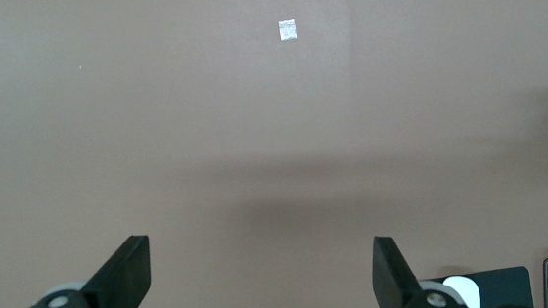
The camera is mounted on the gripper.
Query: How far do I need to slide sideways to line up with the small white sticker at <286, 24>?
Result: 1.0cm right
Query: Tell me whether the jaws would still fall short of the small white sticker at <286, 24> once pushed 30cm along their axis. (Y/N)
Result: Y
Query: Is the small white sticker at <286, 24> higher or lower than the gripper's aim point in the wrist camera, and by what distance?
Result: 14.1cm up
